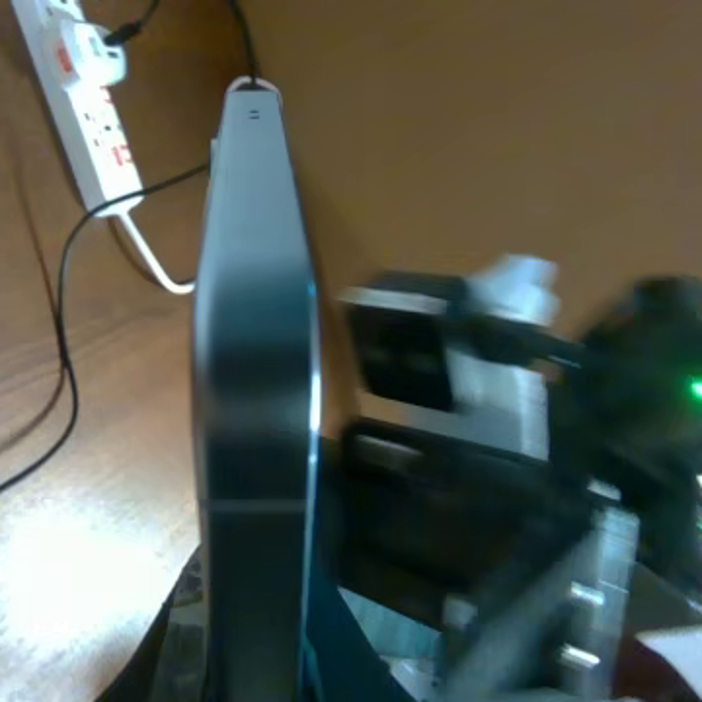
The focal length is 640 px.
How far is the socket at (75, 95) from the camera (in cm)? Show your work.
Physical size ≈ 5.3 cm
Edges: (49, 105), (105, 86)
Apparent size = √((105 − 49)² + (105 − 86)²) = 59 px
Distance from the camera = focal length × physical size / apparent size = 640 × 5.3 / 59 = 57.5 cm
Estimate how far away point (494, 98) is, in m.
0.801
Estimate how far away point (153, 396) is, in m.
0.590
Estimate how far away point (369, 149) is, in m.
0.889
